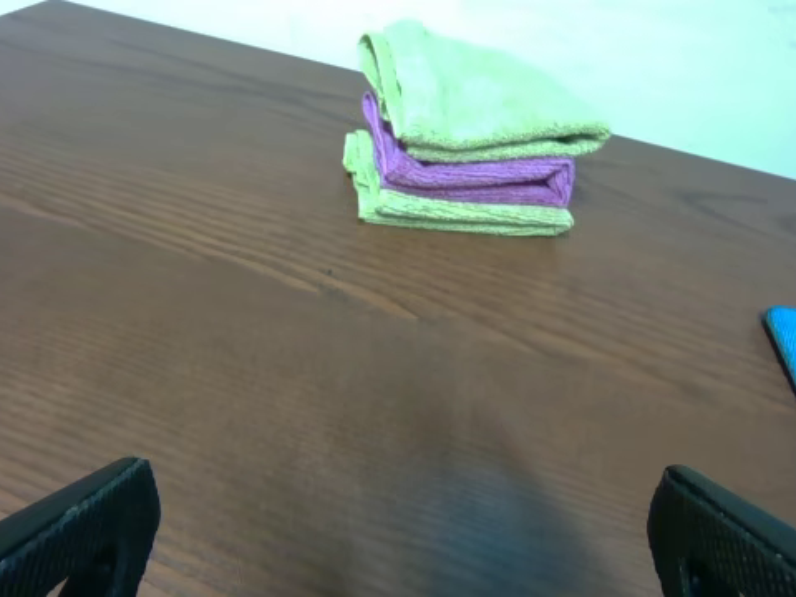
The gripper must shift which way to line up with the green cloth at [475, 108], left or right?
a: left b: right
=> b
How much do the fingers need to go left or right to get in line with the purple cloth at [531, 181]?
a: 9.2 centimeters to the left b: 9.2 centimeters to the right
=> b
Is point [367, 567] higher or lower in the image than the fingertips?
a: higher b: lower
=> b
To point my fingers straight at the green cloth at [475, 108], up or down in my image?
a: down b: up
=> b
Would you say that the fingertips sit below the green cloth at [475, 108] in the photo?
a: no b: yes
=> b
